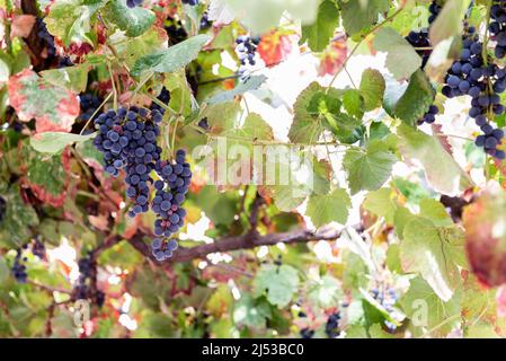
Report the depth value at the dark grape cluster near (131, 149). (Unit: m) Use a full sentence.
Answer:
From the viewpoint of this photo, the dark grape cluster near (131, 149) is 1.341 meters away.
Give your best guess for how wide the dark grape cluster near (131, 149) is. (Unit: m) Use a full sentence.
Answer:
The dark grape cluster near (131, 149) has a width of 0.064 meters.
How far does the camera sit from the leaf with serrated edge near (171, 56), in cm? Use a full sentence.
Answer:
The leaf with serrated edge near (171, 56) is at a depth of 128.8 centimeters.
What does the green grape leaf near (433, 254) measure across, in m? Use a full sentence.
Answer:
The estimated width of the green grape leaf near (433, 254) is 0.106 meters.
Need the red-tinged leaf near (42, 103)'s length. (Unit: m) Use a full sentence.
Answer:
In the real world, the longest dimension of the red-tinged leaf near (42, 103) is about 0.092 meters.
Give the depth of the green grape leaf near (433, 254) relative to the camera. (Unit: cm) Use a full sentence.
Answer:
The green grape leaf near (433, 254) has a depth from the camera of 145.8 centimeters.
